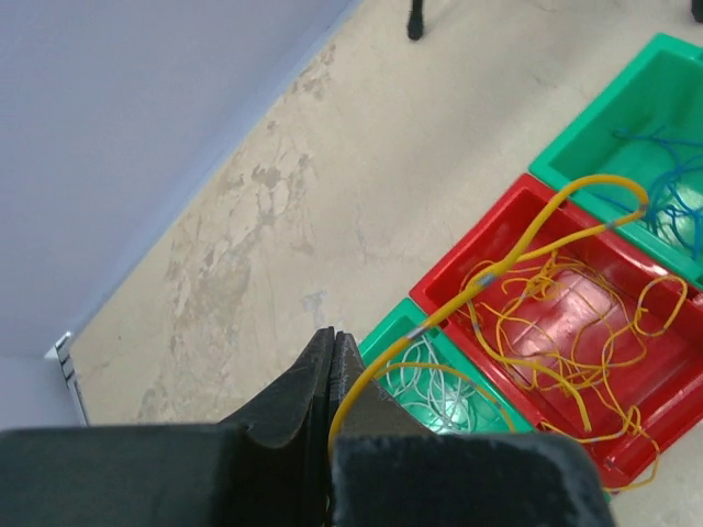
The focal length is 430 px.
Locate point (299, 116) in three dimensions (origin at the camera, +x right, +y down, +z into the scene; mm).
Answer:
(-72, -181, 516)

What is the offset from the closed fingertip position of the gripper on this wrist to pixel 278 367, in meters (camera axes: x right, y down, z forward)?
(-0.075, 0.080, 0.296)

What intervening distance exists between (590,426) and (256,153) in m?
0.454

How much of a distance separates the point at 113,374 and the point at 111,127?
0.314 m

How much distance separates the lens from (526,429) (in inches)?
10.18

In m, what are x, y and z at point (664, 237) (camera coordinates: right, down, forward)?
(0.225, -0.022, 0.312)

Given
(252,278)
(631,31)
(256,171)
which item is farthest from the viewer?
(256,171)

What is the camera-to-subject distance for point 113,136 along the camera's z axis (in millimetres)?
497

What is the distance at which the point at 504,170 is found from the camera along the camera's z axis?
38.4 centimetres

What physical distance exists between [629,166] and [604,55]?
109 mm

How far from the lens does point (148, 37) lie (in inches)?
17.79

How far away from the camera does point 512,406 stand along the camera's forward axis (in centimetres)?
26.5

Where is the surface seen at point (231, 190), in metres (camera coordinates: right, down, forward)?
(-0.161, -0.097, 0.541)

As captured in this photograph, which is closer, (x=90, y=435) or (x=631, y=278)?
(x=90, y=435)

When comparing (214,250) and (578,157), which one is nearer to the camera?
(578,157)

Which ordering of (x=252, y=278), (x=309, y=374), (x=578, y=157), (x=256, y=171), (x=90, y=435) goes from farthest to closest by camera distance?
(x=256, y=171) > (x=252, y=278) > (x=578, y=157) > (x=309, y=374) > (x=90, y=435)

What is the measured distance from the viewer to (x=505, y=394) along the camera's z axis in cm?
26.6

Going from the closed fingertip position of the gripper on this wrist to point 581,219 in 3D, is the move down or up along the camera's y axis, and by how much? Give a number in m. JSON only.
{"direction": "up", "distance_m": 0.055}

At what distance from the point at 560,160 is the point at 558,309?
0.375 feet

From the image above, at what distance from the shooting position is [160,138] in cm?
53.1

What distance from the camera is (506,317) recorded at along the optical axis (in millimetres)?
339

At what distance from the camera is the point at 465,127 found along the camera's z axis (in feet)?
1.351

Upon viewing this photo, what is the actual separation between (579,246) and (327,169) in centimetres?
27.3

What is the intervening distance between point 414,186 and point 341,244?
9.5 centimetres

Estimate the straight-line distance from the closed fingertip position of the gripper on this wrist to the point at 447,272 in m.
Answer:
0.175

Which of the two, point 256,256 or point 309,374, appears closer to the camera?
point 309,374

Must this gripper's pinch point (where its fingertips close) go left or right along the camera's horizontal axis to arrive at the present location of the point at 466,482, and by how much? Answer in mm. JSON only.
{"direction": "right", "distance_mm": 16}
